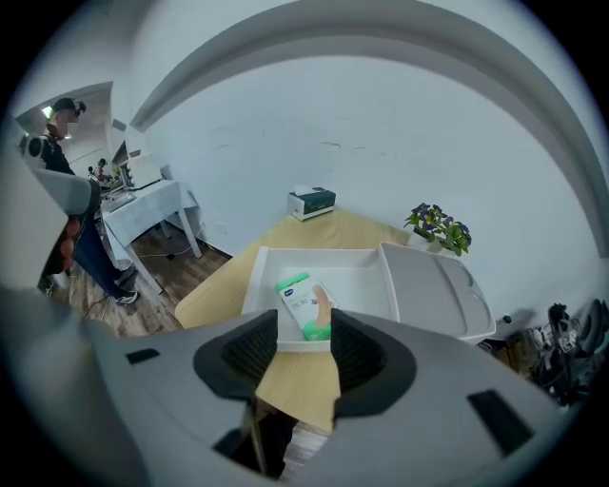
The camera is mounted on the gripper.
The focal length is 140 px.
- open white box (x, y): (354, 278)
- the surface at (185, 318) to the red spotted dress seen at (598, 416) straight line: not in view
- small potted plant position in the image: (437, 229)
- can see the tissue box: true
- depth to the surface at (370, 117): 368 mm
